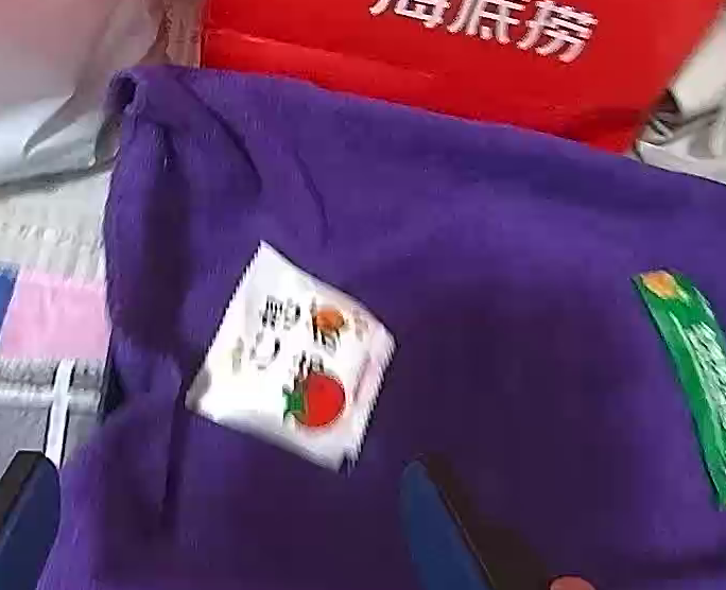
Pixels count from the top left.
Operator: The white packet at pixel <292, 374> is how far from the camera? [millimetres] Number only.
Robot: 227
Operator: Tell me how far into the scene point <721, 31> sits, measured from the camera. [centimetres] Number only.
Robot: 30.4
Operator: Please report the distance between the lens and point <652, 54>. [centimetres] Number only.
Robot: 26.9
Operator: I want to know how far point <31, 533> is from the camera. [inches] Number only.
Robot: 3.5
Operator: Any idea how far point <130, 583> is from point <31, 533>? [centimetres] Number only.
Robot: 7.6
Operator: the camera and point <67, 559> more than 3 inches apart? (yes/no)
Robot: yes
